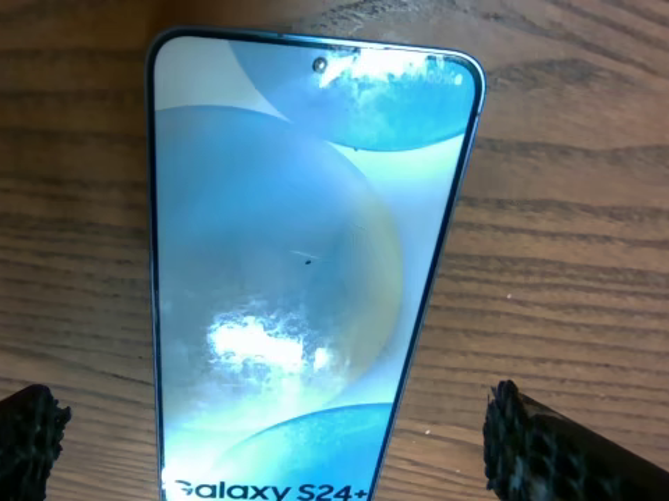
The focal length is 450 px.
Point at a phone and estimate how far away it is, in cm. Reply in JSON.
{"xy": [312, 130], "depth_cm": 10.1}
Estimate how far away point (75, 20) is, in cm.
9.9
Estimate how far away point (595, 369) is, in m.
0.150
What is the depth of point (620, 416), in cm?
16.1
